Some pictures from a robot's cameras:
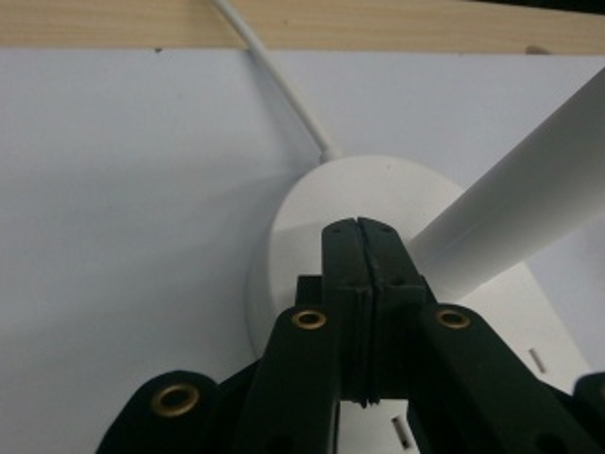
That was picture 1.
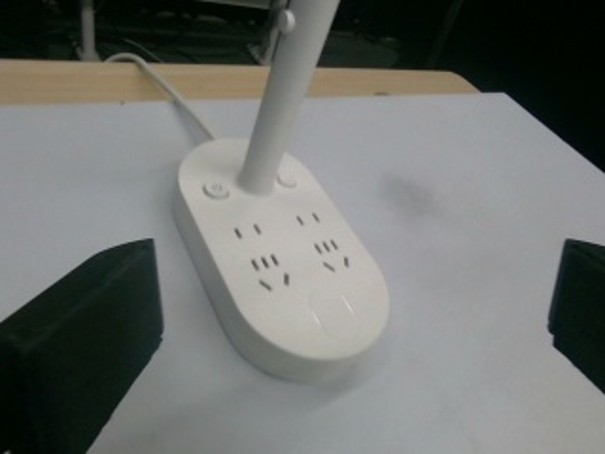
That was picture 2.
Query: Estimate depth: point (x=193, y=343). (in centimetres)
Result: 22.6 cm.
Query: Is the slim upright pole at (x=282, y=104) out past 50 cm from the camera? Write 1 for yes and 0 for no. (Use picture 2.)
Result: 0
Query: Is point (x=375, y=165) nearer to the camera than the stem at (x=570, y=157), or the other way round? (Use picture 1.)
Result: The stem at (x=570, y=157).
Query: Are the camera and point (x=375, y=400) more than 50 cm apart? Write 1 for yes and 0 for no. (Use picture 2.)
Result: 0
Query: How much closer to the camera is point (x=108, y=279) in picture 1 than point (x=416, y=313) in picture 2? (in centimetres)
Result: 15.9 cm.
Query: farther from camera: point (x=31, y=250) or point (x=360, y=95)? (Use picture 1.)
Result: Point (x=360, y=95).
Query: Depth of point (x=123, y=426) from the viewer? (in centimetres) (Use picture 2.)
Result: 19.1 cm.
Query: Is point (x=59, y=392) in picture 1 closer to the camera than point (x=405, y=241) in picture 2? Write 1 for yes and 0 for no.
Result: 1
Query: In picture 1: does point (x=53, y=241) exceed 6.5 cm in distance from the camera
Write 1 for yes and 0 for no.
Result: 1
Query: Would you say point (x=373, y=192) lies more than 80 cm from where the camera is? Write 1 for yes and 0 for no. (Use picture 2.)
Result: 0
